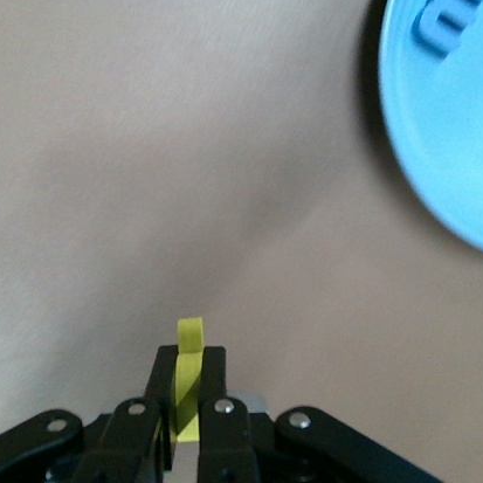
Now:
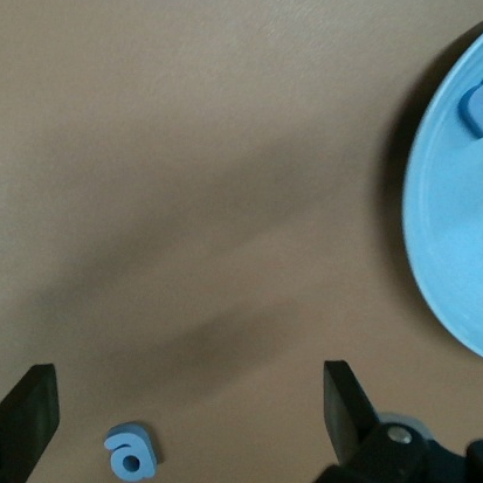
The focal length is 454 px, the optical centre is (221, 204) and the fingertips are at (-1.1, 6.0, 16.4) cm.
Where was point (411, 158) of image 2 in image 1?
[384, 99]
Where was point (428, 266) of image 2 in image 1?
[443, 193]
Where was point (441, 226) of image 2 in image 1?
[443, 152]
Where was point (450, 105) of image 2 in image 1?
[403, 35]
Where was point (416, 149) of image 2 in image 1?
[385, 87]
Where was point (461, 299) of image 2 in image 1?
out of view
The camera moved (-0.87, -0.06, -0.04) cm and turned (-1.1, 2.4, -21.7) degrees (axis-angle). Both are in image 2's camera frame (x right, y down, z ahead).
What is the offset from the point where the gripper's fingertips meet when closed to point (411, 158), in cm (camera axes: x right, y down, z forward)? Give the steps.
Same point in image 1: (384, 99)
Lens distortion: small
Corrected for the turn = (384, 99) rotated by (1.1, -2.4, 21.7) degrees = (392, 155)
Parallax in x = 392 - 411 = -19 px
Pixels from centre = 392 - 221 = 171 px
Depth = (focal length · move right - pixels from centre · move ahead) / parallax = (454 · (-0.87) - 171 · (-0.04)) / (-19) = (-394.98 - (-6.84)) / (-19) = -388.14 / (-19) = 20.4 cm
Right of the camera = (x - centre x) · depth / focal length = (411 - 221) · 20.4 / 454 = 8.5 cm
Down from the camera = (y - centre y) · depth / focal length = (158 - 204) · 20.4 / 454 = -2.1 cm
Offset = (right, down, depth) - fingertips = (8.5, -2.1, 20.4) - (-1.1, 6.0, 16.4) = (9.6, -8.1, 4.0) cm
Would the fingertips close on that exact spot? no
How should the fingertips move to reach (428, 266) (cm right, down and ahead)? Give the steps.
Same point in image 1: (443, 193)
Lens distortion: small
Corrected for the turn = (443, 193) rotated by (1.1, -2.4, 21.7) degrees = (410, 262)
Parallax in x = 410 - 428 = -18 px
Pixels from centre = 410 - 221 = 189 px
Depth = (focal length · move right - pixels from centre · move ahead) / parallax = (454 · (-0.87) - 189 · (-0.04)) / (-18) = (-394.98 - (-7.56)) / (-18) = -387.42 / (-18) = 21.5 cm
Right of the camera = (x - centre x) · depth / focal length = (428 - 221) · 21.5 / 454 = 9.8 cm
Down from the camera = (y - centre y) · depth / focal length = (266 - 204) · 21.5 / 454 = 2.9 cm
Offset = (right, down, depth) - fingertips = (9.8, 2.9, 21.5) - (-1.1, 6.0, 16.4) = (10.9, -3.1, 5.1) cm
Would the fingertips close on that exact spot? no
